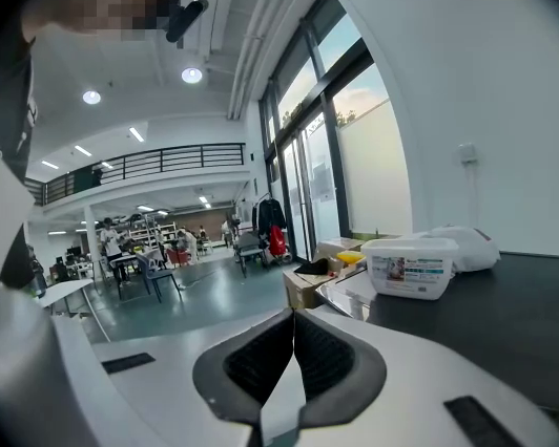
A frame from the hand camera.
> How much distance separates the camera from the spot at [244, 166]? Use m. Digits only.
5.09
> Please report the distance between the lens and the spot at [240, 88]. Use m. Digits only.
3.80
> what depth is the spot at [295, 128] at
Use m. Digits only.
2.53
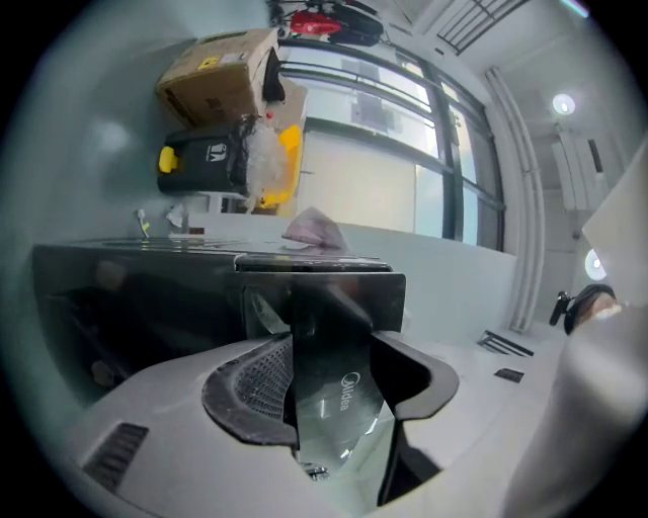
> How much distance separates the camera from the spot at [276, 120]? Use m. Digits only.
0.68
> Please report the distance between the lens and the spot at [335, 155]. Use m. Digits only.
1.30
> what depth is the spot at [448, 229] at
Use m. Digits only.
1.61
